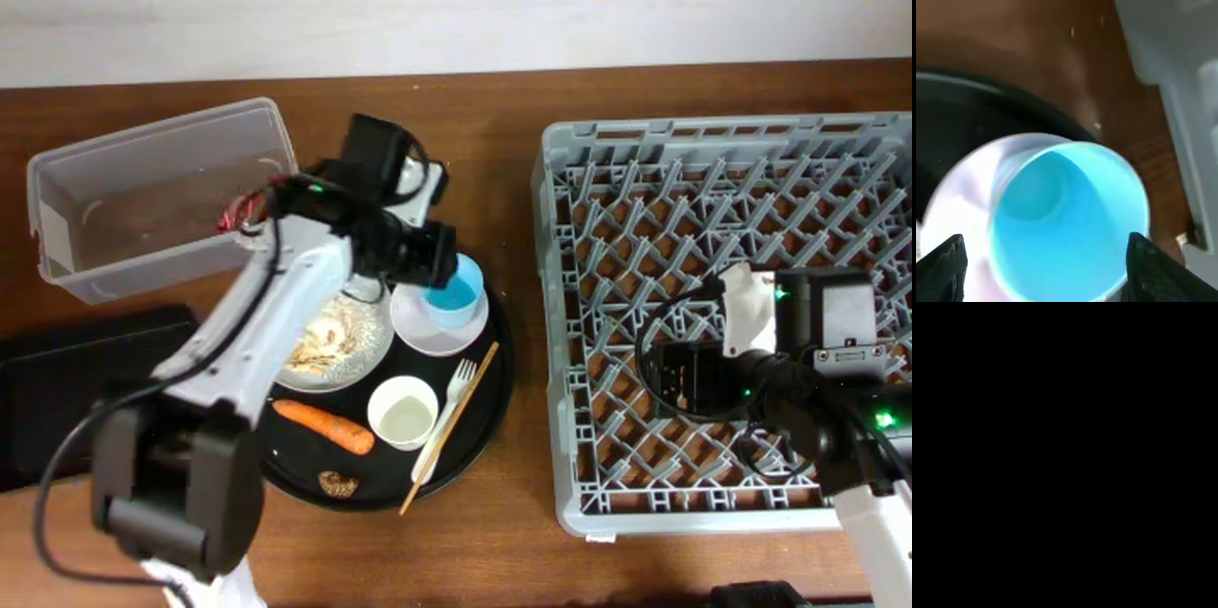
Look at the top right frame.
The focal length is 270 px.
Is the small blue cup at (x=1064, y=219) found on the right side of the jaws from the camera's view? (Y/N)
Y.
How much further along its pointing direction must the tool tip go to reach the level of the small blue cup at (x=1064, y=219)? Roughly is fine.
About 4in.
